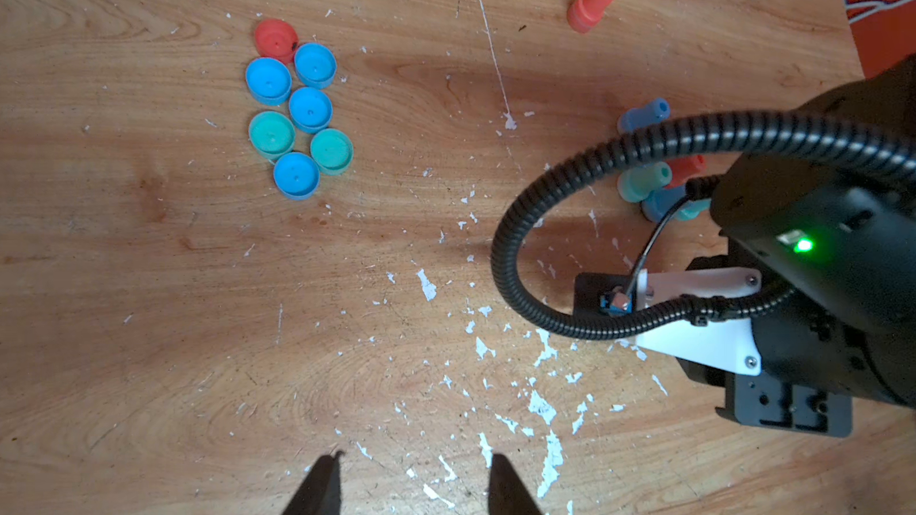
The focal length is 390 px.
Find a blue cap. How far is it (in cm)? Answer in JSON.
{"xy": [267, 72], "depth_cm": 24.1}
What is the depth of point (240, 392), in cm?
20.9
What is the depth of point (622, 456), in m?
0.276
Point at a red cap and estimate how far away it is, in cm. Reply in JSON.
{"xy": [274, 37], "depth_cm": 24.7}
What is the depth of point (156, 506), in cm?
18.9
